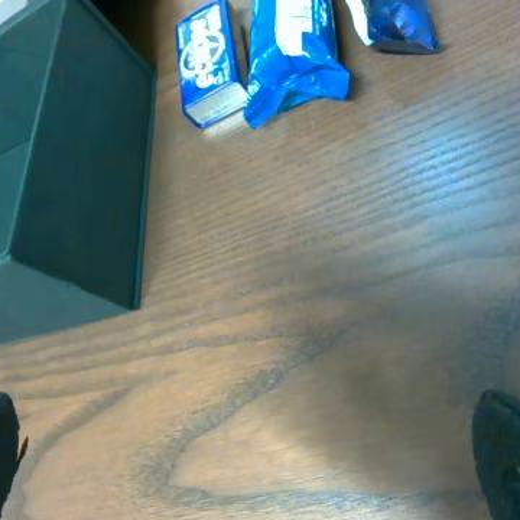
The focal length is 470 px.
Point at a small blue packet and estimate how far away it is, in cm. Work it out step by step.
Location: (298, 74)
Endpoints: (250, 64), (340, 64)
Apparent size = 340 − 250 = 90 px
Physical size ≈ 4.3 cm
Distance from the camera = focal length × physical size / apparent size = 470 × 4.3 / 90 = 22.5 cm
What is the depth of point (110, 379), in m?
0.244
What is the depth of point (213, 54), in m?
0.271
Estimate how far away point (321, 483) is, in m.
0.173
